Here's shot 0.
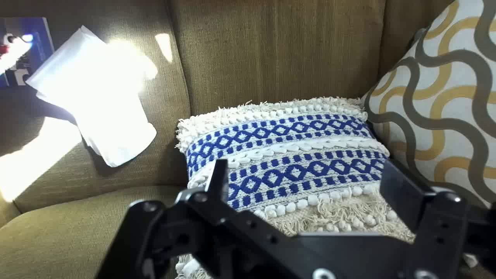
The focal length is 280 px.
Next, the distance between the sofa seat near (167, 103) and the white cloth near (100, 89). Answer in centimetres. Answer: About 16cm
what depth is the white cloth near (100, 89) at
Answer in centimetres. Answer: About 70cm
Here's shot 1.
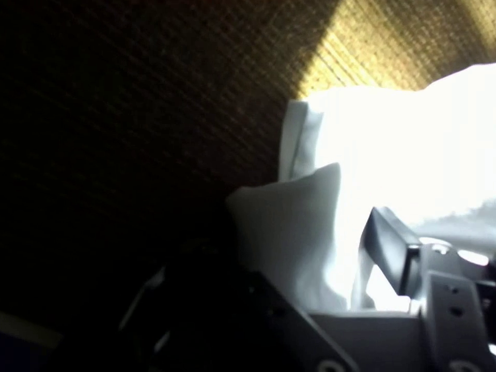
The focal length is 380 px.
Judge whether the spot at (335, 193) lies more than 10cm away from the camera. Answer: Yep
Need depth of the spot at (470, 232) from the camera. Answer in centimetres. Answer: About 16cm
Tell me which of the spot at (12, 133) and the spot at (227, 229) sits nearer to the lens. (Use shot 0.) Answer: The spot at (227, 229)
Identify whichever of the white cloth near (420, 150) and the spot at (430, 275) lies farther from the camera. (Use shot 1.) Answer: The white cloth near (420, 150)
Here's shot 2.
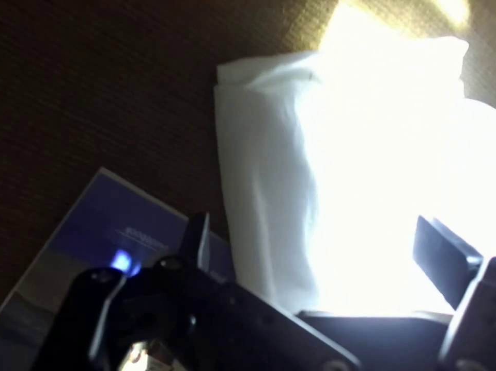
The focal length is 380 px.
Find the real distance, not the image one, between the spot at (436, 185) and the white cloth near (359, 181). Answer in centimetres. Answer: About 7cm
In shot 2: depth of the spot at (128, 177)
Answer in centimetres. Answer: About 23cm
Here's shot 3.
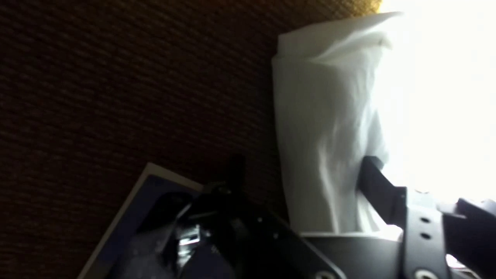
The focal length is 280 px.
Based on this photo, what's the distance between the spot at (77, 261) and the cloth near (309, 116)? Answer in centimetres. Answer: About 14cm
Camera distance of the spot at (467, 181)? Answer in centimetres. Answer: About 21cm
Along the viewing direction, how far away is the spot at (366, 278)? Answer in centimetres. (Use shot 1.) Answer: About 16cm
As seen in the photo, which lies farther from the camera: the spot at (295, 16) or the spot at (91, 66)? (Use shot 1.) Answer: The spot at (295, 16)
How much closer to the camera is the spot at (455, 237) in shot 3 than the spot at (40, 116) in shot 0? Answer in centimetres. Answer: 62cm
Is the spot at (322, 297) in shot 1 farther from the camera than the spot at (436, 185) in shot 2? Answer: Nope
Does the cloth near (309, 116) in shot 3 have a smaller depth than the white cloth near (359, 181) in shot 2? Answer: Yep
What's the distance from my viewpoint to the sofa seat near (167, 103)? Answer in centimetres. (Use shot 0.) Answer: About 75cm
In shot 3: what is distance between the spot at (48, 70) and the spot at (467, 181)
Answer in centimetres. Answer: About 27cm
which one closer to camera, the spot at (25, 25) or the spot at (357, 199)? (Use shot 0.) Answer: The spot at (357, 199)
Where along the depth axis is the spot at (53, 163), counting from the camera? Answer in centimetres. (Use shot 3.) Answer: About 13cm
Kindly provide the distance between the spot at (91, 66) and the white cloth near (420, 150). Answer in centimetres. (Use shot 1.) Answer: About 13cm
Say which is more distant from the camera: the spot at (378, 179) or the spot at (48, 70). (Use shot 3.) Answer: The spot at (378, 179)
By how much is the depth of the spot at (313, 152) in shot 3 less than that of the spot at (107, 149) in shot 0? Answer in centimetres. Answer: 60cm
